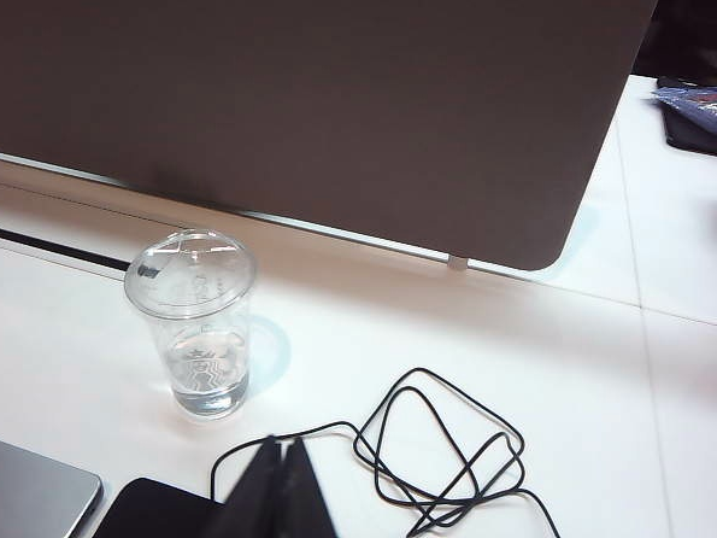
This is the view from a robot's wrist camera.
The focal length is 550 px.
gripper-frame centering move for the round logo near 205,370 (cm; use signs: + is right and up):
(-10, -23)
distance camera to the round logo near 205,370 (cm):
43
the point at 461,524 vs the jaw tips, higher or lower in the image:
lower
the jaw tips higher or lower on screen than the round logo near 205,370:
lower
